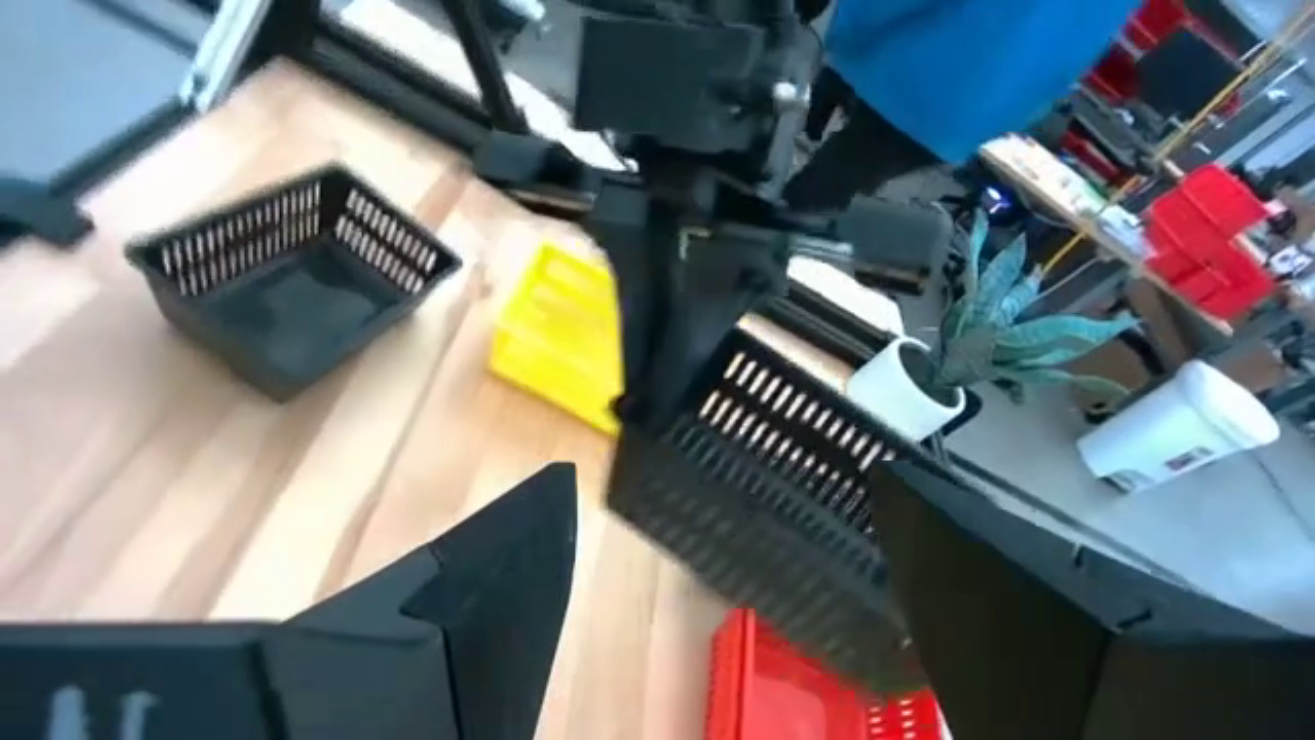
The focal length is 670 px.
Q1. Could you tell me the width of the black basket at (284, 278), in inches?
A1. 5.9

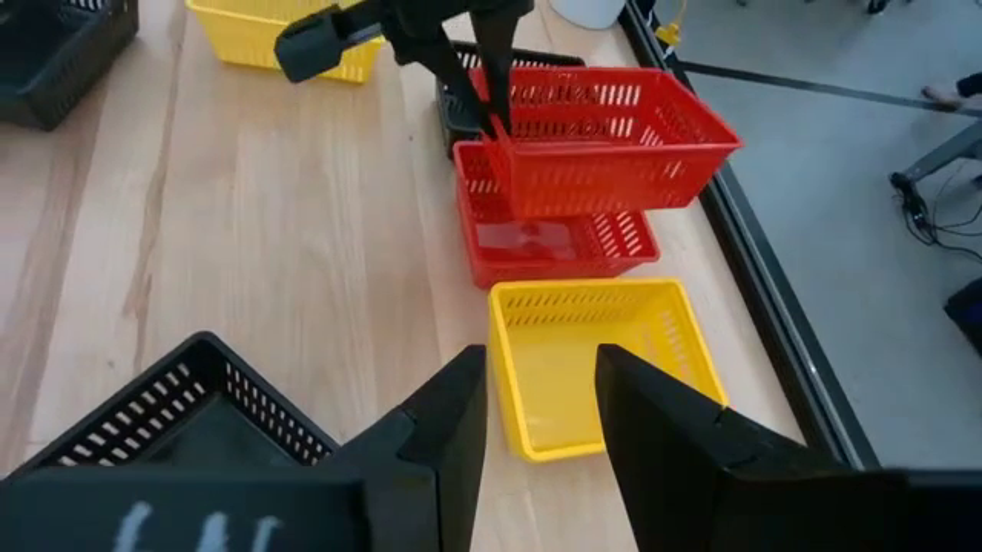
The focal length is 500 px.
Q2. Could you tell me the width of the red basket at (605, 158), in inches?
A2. 6.3

